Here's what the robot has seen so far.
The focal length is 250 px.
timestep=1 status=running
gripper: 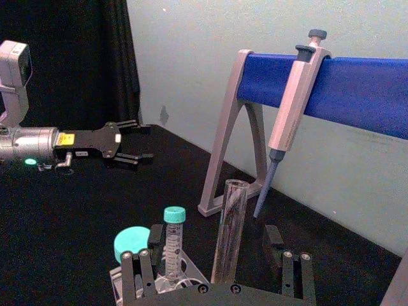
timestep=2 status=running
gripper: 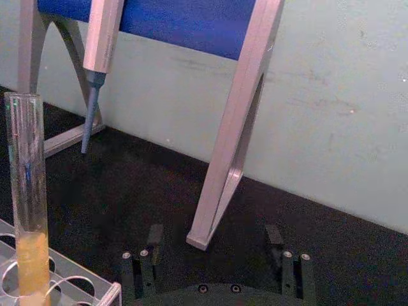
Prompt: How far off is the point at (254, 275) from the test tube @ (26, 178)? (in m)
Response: Just about 0.242 m.

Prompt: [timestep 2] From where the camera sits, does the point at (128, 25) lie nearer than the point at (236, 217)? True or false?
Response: True.

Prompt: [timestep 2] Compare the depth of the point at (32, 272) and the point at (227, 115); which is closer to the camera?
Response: The point at (32, 272) is closer.

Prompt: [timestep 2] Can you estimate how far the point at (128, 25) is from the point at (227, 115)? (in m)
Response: Roughly 0.143 m.

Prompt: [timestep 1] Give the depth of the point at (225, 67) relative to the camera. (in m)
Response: Roughly 0.576 m from the viewpoint.

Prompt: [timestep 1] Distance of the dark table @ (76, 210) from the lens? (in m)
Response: The depth is 0.449 m.

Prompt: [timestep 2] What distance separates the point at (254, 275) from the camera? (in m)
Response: Around 0.279 m.

